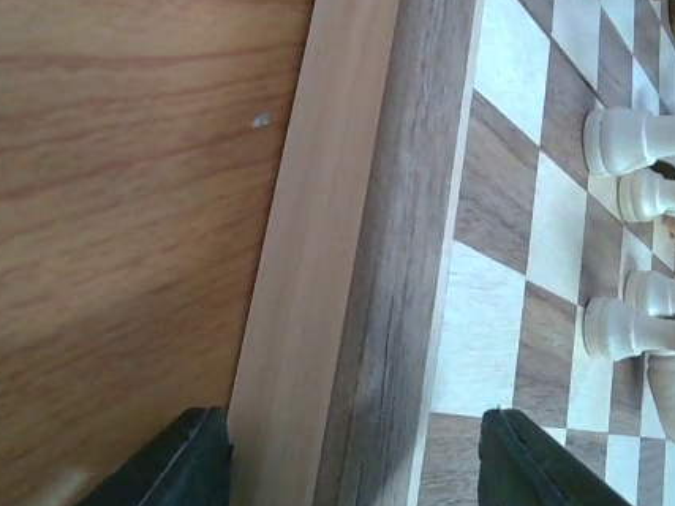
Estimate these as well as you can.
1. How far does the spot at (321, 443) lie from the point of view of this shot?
80 millimetres
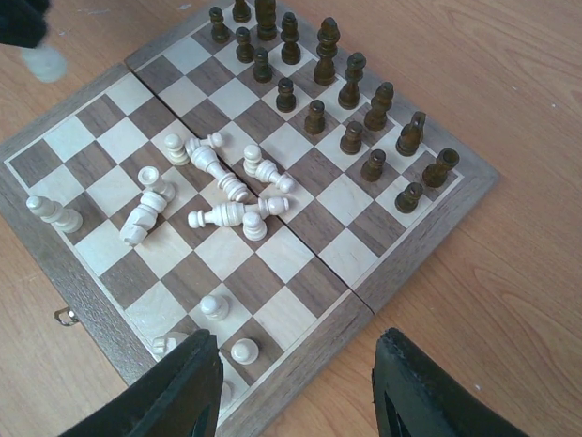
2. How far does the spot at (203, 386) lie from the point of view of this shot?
81 millimetres
